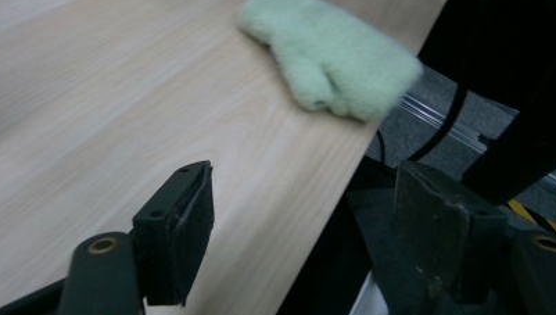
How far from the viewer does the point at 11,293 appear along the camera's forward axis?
0.10 m

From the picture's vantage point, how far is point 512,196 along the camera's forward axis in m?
0.37

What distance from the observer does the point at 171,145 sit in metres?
0.14

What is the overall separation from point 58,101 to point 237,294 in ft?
0.39

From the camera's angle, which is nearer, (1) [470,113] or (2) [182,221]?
(2) [182,221]

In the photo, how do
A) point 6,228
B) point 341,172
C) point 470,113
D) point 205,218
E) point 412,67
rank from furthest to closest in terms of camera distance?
1. point 470,113
2. point 412,67
3. point 341,172
4. point 6,228
5. point 205,218

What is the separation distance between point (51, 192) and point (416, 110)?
120.8 cm

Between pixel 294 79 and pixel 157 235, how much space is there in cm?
12.6

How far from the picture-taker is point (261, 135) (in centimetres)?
15.6

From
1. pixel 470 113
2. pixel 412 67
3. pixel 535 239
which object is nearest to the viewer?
pixel 535 239

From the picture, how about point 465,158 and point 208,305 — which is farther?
point 465,158

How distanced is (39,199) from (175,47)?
0.342 feet

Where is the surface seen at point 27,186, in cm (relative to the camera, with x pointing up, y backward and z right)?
(-1.1, -11.9, -9.9)

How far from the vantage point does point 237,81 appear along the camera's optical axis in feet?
0.57

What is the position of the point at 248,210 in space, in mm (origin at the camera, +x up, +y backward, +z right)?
(-23, -134, -13)

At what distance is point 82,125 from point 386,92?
15.1 centimetres

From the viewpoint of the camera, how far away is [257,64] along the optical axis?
0.18 meters

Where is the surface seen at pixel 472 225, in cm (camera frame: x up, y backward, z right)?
(-1.5, -6.4, 4.2)

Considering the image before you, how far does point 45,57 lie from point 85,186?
0.259 feet

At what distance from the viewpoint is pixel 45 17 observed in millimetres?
166

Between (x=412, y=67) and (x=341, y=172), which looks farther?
(x=412, y=67)

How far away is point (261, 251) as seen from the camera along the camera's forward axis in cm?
12.5

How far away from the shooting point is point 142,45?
17.1cm
